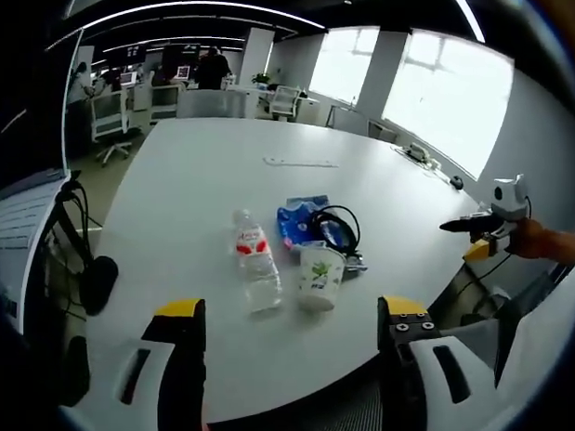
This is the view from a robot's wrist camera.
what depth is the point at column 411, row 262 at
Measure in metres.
roughly 0.394 metres
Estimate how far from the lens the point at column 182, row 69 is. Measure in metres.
roughly 2.135 metres
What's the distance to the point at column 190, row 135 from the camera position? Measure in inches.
roughly 27.1 inches
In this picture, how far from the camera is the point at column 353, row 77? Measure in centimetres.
roughly 290.2 centimetres
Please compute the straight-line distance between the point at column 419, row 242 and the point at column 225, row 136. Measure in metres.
roughly 0.796 metres
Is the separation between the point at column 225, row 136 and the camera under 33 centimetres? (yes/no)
no
